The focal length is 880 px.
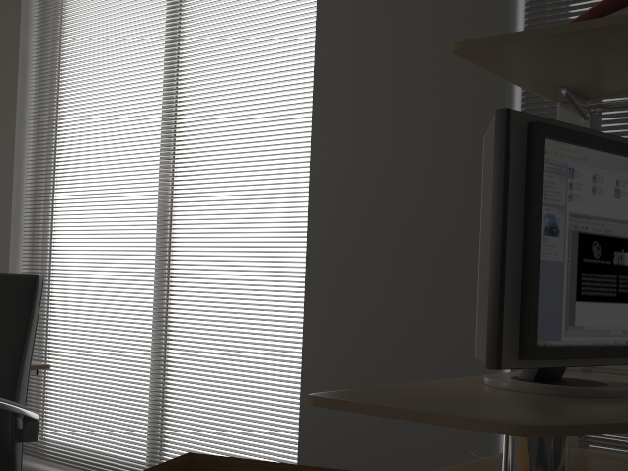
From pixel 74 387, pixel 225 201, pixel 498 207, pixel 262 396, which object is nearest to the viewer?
pixel 498 207

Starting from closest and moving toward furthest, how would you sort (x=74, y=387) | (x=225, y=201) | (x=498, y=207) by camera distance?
(x=498, y=207)
(x=225, y=201)
(x=74, y=387)

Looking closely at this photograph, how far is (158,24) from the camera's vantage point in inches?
162

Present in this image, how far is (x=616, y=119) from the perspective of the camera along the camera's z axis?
9.13 ft

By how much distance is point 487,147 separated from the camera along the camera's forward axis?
1.31 meters

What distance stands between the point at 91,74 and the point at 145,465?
203 centimetres

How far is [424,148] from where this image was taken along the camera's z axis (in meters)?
3.11

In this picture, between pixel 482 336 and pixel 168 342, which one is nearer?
pixel 482 336

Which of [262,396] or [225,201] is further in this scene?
[225,201]

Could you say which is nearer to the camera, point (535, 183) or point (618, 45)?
point (535, 183)

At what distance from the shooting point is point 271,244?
3.74 metres

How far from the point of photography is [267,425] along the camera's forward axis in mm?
3683

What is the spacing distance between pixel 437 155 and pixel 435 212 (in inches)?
7.8

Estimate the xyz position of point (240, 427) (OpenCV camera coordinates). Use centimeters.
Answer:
(-31, 80, 363)

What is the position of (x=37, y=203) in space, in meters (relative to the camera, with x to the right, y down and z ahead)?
(-1.51, -0.17, 4.71)

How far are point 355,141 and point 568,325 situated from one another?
6.61 ft

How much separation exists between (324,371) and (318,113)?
992mm

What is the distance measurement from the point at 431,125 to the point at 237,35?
1.14 meters

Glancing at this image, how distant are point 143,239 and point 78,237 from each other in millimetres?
511

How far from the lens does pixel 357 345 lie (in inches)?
126

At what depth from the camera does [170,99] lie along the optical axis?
159 inches

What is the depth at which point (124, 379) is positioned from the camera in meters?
4.25

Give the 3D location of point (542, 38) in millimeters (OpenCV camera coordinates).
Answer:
(368, -318, 1452)
